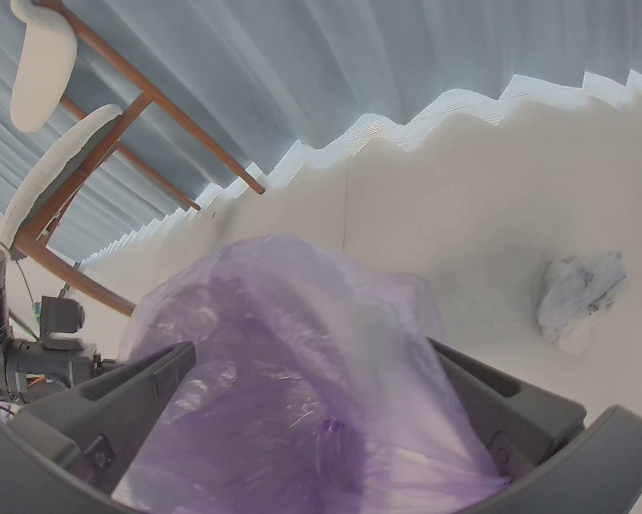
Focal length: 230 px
What's the z-distance of the spot at (x=237, y=236) from the camera? 63 centimeters
Is the spot at (x=129, y=134) nearer the camera than the spot at (x=263, y=84) is? Reply YES or NO. NO
Work out how far the spot at (x=393, y=217) is from the camera's viewpoint. 41 centimeters
What's the depth of the spot at (x=444, y=44) in this frame? 33 centimeters
